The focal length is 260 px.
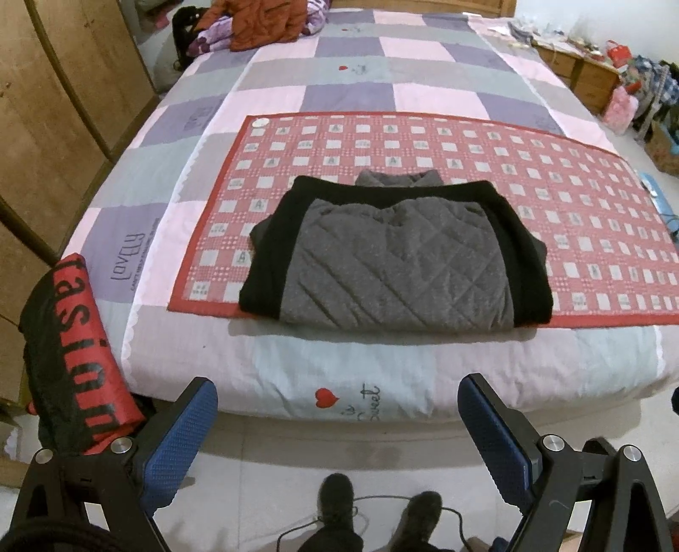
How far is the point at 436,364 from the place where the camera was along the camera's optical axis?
1.136ft

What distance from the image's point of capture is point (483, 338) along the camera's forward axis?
34.7 centimetres

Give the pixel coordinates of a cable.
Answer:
(382, 496)

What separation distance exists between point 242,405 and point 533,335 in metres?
0.469

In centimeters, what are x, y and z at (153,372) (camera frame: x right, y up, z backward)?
(-31.0, -15.6, -37.4)

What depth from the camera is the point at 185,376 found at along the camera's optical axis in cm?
36.9

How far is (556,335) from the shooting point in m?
0.327

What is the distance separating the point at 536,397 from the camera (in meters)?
0.311

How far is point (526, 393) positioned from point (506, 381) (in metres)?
0.051

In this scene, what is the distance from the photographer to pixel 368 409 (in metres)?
0.352

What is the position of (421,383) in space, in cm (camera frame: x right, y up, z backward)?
(12.3, -14.1, -34.3)

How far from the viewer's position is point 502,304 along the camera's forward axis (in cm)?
33.7

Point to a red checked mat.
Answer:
[551,204]

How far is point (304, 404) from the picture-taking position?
35.5 cm
